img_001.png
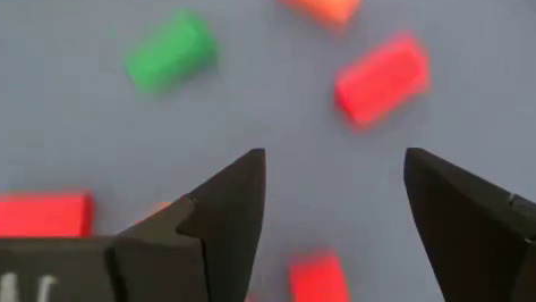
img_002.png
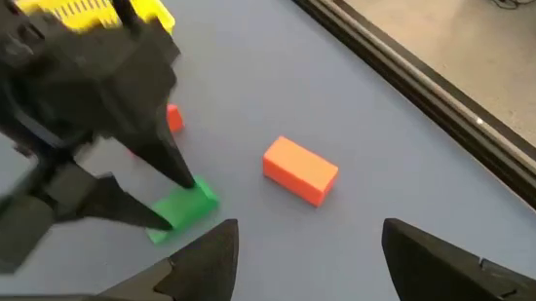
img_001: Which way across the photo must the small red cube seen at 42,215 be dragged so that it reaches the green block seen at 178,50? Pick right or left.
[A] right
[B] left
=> A
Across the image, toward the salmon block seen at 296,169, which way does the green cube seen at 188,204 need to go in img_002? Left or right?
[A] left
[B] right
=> B
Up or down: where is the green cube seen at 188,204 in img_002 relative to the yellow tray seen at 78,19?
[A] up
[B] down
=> B
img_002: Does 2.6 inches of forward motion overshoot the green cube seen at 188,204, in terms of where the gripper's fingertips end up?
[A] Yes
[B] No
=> B
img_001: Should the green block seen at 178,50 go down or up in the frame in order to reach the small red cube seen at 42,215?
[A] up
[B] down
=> B
